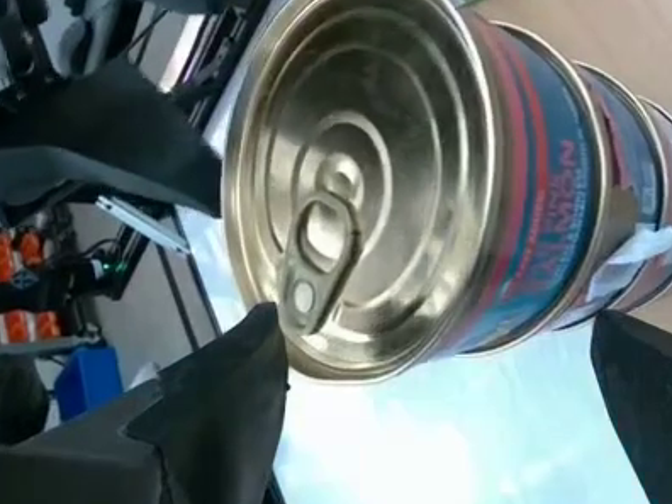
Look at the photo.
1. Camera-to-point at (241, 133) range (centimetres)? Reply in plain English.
It's 14.4cm away.
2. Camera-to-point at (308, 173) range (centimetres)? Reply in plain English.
It's 12.9cm away.
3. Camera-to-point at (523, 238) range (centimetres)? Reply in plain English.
It's 10.1cm away.
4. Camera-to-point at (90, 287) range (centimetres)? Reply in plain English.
It's 109.4cm away.
